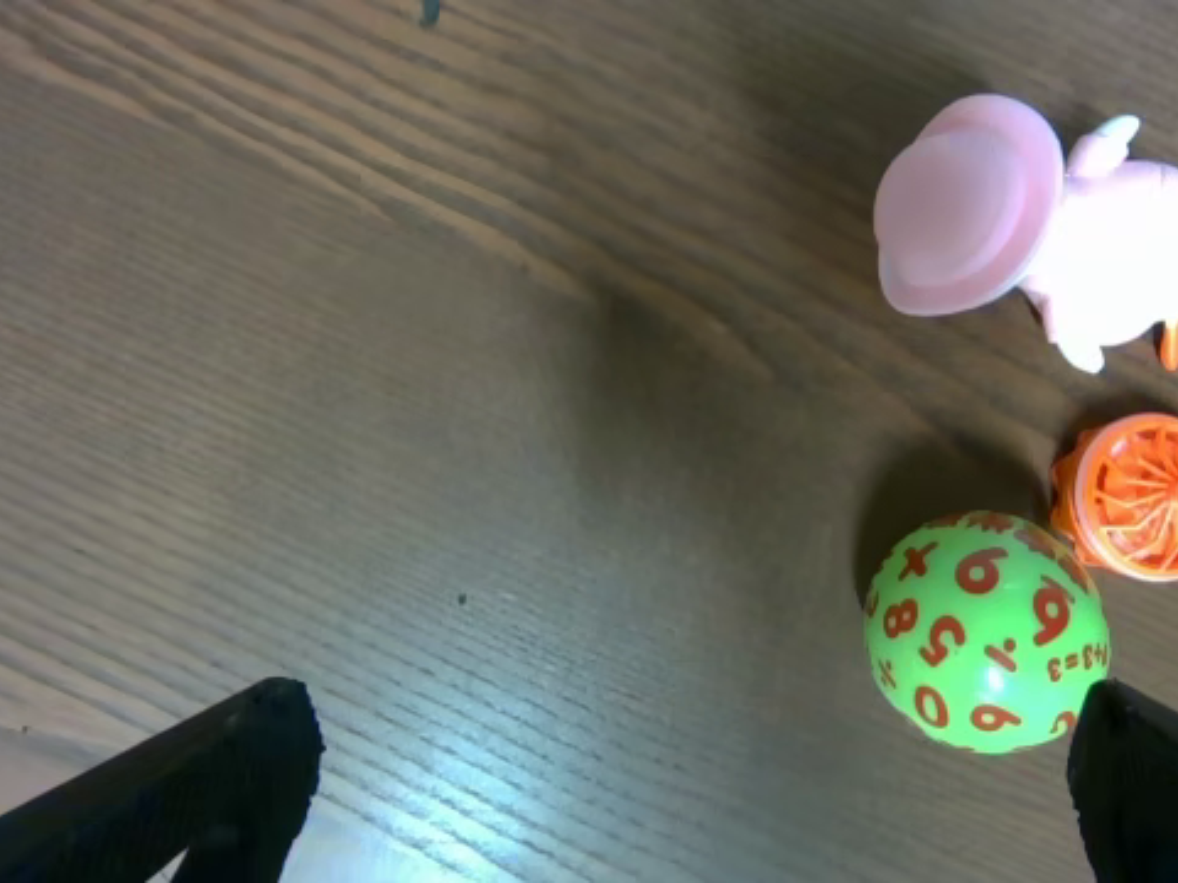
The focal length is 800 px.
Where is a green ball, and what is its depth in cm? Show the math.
Position in the image: (987, 636)
Opposite edges: (957, 515), (1015, 748)
Size in the image = √((1015 - 957)² + (748 - 515)²) = 240 px
Actual size ≈ 6.2 cm
Depth = focal length · actual size / size in the image = 800 · 6.2 / 240 = 20.7 cm
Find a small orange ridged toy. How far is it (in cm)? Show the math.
Position in the image: (1147, 481)
Opposite edges: (1146, 415), (1146, 580)
Size in the image = 580 - 415 = 165 px
Actual size ≈ 5.1 cm
Depth = focal length · actual size / size in the image = 800 · 5.1 / 165 = 24.7 cm
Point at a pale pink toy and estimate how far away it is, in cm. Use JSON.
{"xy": [1103, 234], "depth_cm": 23.5}
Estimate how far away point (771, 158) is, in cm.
27.0
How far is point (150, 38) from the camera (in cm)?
25.8
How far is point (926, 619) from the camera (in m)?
0.206
